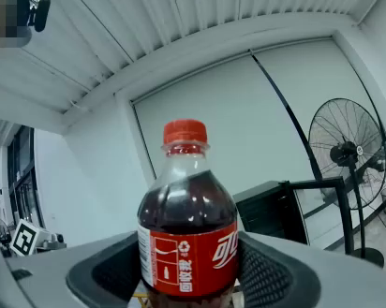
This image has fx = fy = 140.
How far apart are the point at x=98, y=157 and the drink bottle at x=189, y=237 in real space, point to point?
195 centimetres
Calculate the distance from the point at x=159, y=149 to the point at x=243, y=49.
175 centimetres
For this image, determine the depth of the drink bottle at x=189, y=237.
6 centimetres
